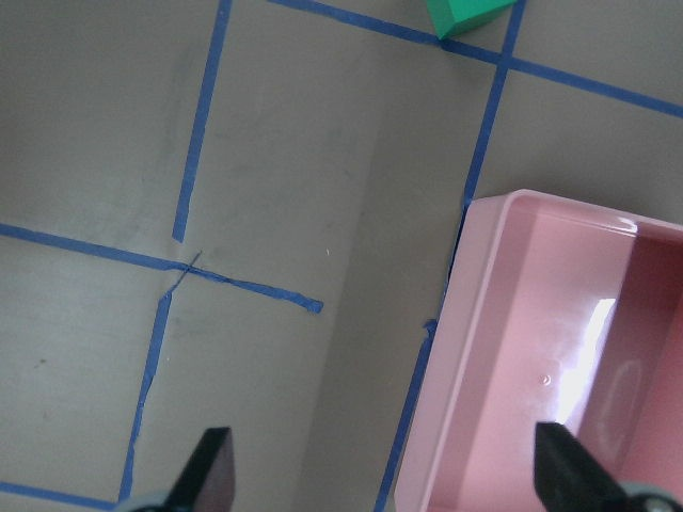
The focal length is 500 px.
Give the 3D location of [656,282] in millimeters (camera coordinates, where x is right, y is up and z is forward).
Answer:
(289, -22, 455)

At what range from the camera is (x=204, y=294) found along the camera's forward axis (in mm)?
433

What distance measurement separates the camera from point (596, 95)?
0.426 m

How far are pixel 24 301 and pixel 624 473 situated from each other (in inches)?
22.83

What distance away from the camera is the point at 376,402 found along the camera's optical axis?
458 millimetres

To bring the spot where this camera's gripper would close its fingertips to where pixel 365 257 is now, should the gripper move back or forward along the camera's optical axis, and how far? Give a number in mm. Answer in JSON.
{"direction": "forward", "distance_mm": 275}

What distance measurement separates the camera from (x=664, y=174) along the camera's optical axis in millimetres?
441

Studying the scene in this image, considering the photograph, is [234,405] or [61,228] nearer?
[61,228]

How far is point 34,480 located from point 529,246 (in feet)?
1.631

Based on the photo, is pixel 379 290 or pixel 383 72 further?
pixel 379 290

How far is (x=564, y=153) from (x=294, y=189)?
0.777 ft

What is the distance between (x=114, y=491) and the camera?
45.7 cm

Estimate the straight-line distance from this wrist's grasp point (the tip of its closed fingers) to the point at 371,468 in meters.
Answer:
0.339

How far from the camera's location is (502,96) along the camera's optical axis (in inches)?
16.57

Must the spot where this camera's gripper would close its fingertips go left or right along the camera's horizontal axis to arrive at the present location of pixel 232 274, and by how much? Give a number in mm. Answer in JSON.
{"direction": "left", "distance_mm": 109}

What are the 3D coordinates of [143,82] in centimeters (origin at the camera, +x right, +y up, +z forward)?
(-16.2, 14.2, 40.2)

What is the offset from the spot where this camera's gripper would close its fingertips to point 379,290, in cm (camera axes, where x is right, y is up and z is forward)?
(2.0, 2.8, 28.1)

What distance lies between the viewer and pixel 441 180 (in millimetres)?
429

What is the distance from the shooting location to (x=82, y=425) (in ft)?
1.459

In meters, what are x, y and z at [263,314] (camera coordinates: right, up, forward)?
(-0.071, -0.050, 0.439)

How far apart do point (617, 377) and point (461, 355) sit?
0.695 feet

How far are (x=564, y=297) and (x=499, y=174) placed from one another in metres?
0.128

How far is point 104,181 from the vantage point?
1.353 ft

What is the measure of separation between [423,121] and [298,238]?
146mm
